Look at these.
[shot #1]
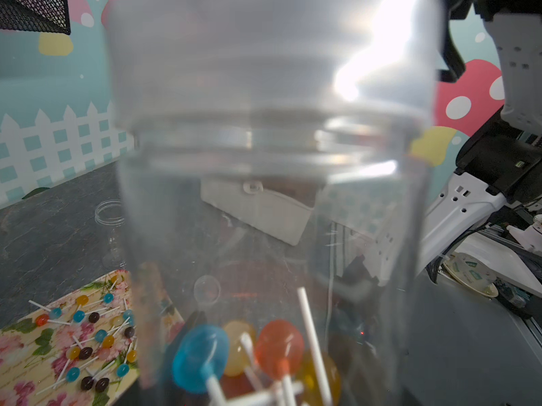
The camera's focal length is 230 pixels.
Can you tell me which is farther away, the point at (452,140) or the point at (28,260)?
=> point at (452,140)
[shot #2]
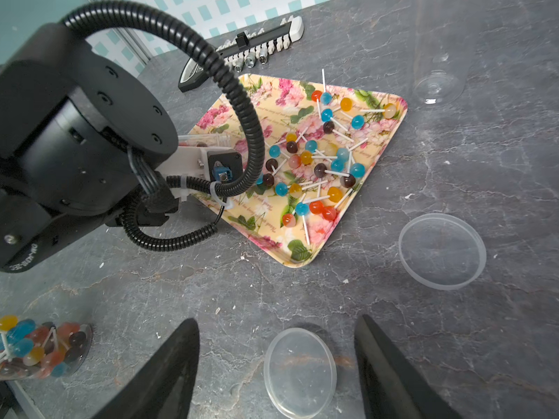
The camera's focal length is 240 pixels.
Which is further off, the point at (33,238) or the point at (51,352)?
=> point at (51,352)
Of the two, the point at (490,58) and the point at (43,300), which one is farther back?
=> point at (43,300)
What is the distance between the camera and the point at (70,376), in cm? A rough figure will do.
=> 27
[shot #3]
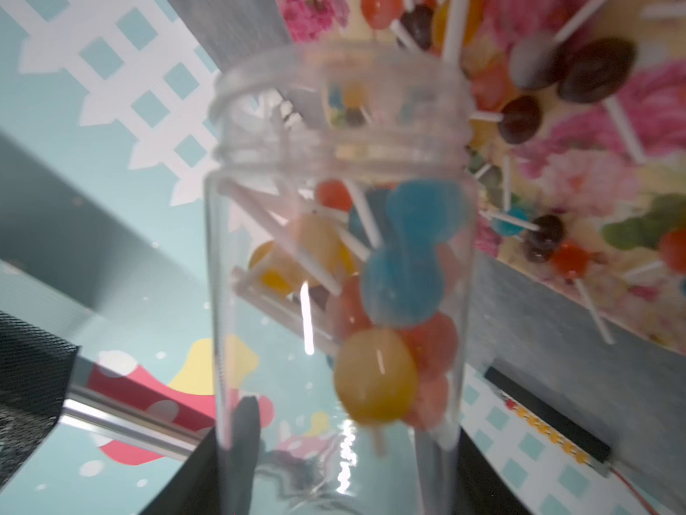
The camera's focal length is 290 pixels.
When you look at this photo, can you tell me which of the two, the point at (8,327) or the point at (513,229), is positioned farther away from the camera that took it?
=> point at (8,327)
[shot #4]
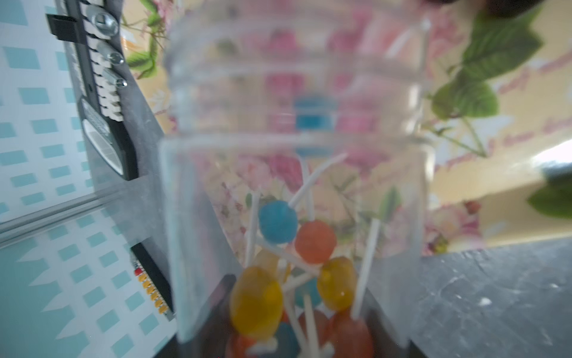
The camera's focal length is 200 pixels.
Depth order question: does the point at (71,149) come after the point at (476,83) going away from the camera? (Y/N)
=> Y
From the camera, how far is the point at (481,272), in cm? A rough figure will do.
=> 9
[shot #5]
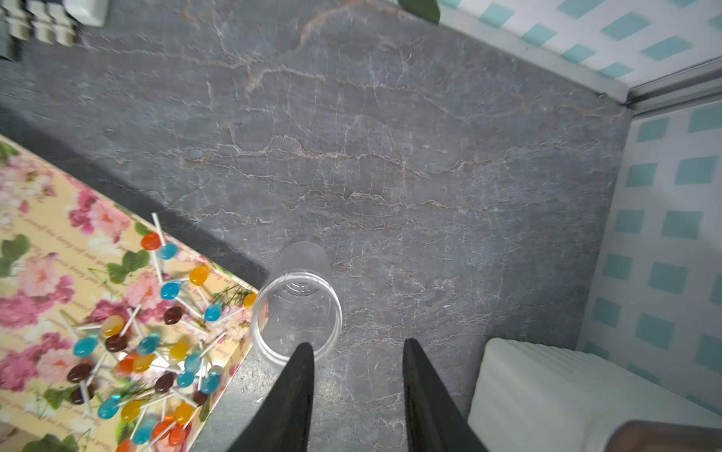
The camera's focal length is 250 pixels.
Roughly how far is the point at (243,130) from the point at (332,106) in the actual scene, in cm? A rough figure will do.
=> 9
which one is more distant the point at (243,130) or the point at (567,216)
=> point at (567,216)
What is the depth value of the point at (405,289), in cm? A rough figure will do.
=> 28
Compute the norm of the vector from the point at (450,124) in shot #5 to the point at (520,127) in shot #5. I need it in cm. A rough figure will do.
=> 9
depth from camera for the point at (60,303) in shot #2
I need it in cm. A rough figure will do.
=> 34
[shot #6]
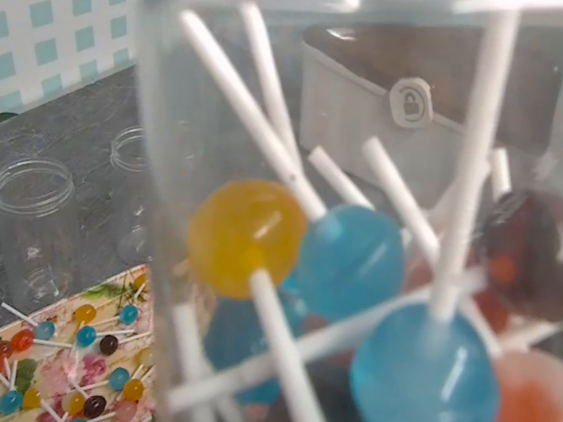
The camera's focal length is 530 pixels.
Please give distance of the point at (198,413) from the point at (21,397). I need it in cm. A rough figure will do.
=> 43
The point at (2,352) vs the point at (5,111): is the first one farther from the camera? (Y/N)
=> N
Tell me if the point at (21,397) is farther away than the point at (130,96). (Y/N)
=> N
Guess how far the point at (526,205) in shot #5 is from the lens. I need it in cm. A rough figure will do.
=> 31
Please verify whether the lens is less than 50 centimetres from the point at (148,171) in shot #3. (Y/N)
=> Y
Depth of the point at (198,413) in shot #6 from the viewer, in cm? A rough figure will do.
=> 7
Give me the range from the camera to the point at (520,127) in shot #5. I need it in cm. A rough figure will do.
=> 30
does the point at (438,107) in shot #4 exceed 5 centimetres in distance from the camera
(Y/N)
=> Y
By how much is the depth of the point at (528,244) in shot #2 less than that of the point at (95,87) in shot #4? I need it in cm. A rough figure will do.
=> 6
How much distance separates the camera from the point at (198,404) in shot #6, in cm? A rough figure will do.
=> 7
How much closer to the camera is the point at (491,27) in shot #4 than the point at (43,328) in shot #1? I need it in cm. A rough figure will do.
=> 26
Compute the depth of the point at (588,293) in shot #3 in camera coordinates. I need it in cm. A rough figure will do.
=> 14
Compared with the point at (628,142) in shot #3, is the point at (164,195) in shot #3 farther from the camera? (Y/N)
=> Y
